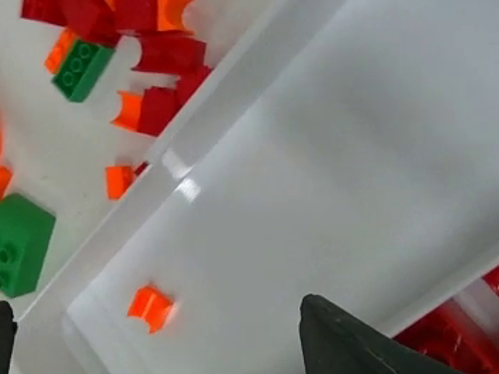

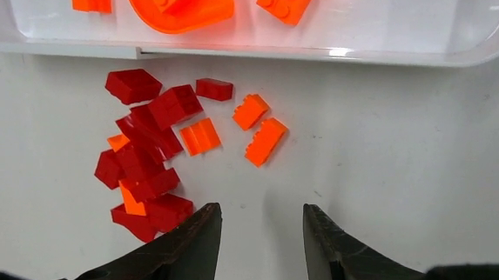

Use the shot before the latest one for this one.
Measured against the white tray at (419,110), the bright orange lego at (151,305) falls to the left in the image.
